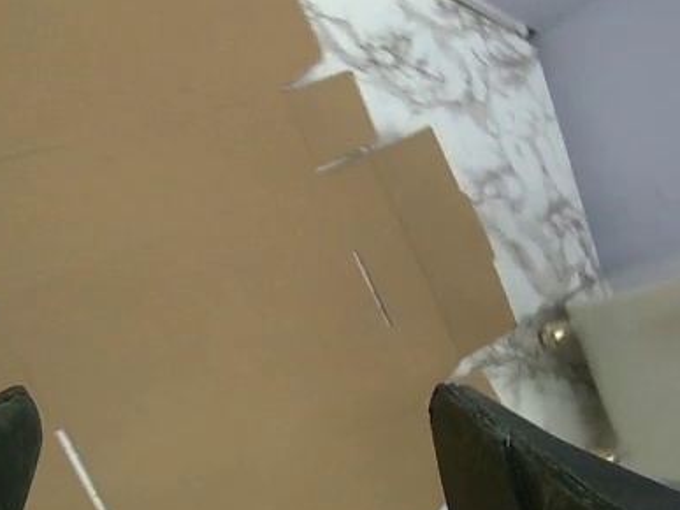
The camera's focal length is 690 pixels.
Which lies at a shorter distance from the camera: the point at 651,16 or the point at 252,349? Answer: point at 252,349
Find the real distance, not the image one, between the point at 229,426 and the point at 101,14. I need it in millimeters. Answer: 238
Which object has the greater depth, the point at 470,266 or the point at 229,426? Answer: point at 470,266
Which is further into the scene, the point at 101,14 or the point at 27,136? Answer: point at 101,14
